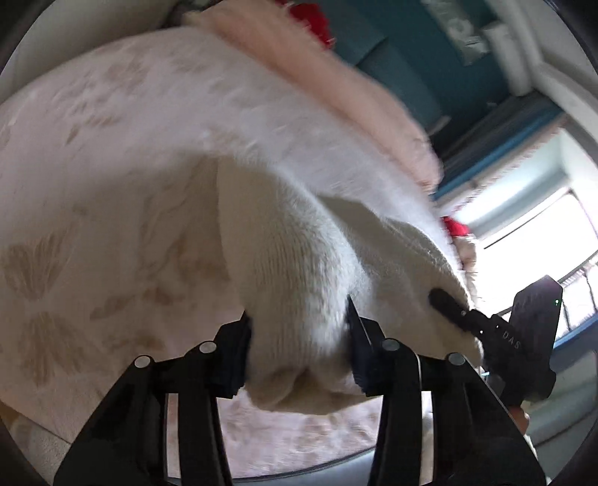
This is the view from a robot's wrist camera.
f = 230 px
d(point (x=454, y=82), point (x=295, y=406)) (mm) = 2359
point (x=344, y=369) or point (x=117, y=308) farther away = point (x=117, y=308)
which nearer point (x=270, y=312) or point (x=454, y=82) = point (x=270, y=312)
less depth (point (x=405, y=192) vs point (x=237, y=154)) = point (x=237, y=154)
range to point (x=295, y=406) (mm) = 94
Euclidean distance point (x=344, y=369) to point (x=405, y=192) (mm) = 973
